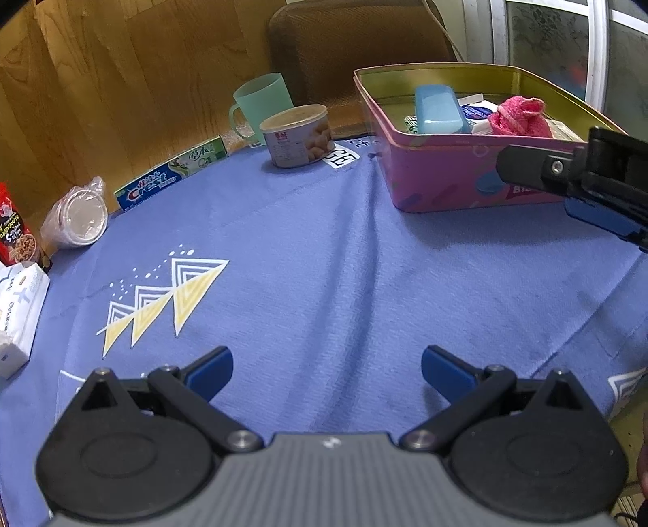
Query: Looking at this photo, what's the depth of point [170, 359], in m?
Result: 0.186
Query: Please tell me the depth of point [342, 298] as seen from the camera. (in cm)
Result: 19.4
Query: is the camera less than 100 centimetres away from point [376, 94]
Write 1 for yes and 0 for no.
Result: 1
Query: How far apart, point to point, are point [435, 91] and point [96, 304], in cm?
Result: 44.5
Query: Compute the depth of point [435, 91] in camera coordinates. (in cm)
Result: 29.0
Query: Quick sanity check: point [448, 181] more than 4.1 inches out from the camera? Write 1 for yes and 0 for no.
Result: 1
